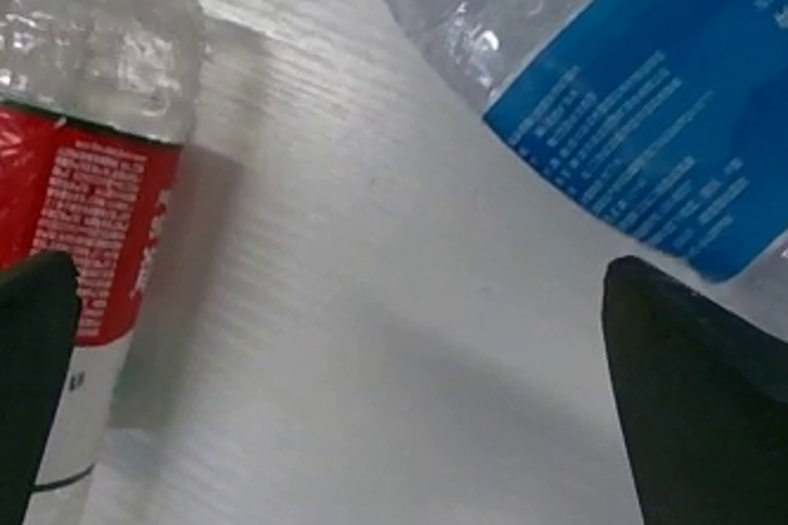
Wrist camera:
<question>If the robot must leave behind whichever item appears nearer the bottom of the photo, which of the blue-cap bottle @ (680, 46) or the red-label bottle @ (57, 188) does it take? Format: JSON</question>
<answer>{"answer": "the blue-cap bottle"}</answer>
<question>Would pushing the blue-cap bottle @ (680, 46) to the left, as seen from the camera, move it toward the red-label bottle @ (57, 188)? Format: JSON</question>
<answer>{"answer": "yes"}</answer>
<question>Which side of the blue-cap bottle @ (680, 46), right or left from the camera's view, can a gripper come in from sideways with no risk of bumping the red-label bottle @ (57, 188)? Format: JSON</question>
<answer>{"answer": "right"}</answer>
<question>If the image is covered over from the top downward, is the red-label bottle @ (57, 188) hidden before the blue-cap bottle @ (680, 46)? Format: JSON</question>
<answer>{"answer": "no"}</answer>
